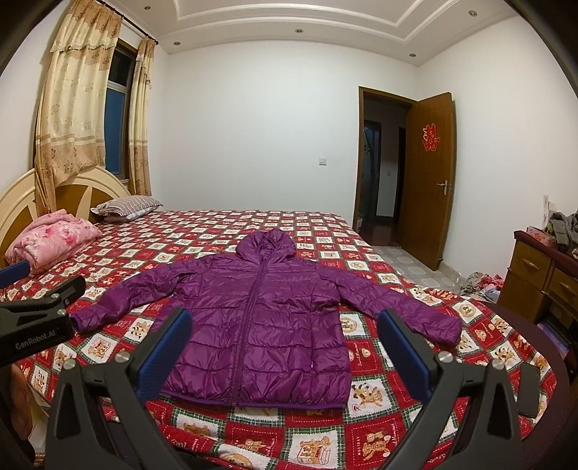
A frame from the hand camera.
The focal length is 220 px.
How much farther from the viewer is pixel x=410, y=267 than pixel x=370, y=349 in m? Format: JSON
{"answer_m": 1.8}

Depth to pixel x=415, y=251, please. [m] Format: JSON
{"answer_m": 2.5}

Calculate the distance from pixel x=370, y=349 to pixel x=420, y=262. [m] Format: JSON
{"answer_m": 2.5}

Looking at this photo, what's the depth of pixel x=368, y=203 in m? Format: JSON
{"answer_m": 4.1}

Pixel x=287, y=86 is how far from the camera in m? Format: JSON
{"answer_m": 2.1}

